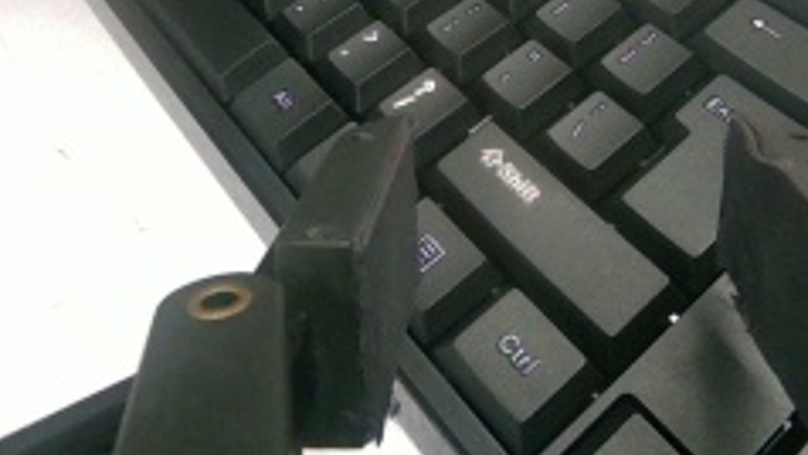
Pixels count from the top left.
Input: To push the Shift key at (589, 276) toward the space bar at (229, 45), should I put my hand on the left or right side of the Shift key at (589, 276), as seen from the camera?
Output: Right
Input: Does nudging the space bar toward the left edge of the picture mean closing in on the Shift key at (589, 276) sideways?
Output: No
